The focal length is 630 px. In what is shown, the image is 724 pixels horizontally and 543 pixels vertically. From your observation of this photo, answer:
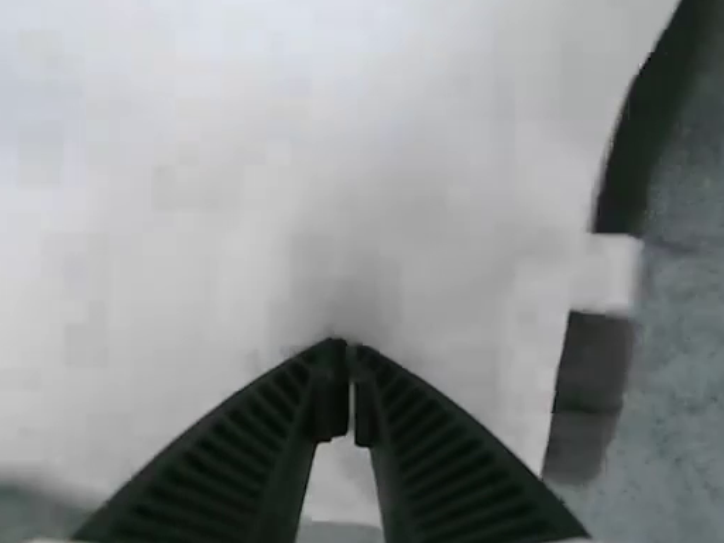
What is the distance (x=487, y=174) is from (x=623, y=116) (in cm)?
3.5

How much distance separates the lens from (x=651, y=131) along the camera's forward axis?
15.1 centimetres

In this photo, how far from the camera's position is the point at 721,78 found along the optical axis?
147 mm

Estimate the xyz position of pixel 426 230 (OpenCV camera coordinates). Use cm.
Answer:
(1.6, -1.0, 15.5)

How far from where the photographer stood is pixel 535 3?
0.451ft

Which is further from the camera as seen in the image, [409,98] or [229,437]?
[409,98]

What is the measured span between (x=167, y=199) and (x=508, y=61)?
85mm

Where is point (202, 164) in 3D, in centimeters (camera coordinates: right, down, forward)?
(-3.7, -2.5, 14.9)

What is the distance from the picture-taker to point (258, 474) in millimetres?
95

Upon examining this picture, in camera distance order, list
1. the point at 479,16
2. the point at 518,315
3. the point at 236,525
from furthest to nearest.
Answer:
the point at 518,315
the point at 479,16
the point at 236,525

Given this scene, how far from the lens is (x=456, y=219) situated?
154 mm

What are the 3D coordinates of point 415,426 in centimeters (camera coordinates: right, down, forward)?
(0.9, 2.6, 10.8)

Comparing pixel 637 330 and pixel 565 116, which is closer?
pixel 565 116

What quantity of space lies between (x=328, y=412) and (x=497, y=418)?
7.0 cm

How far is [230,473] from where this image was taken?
95 millimetres

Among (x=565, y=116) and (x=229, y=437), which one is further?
(x=565, y=116)

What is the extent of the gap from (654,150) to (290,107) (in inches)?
3.50

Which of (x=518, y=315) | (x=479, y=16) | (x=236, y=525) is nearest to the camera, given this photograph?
(x=236, y=525)

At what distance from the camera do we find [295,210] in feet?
0.502

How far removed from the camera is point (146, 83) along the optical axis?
143 mm

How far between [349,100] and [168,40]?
4.1 cm

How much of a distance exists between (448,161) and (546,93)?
27mm

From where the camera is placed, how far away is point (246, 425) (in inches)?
4.16
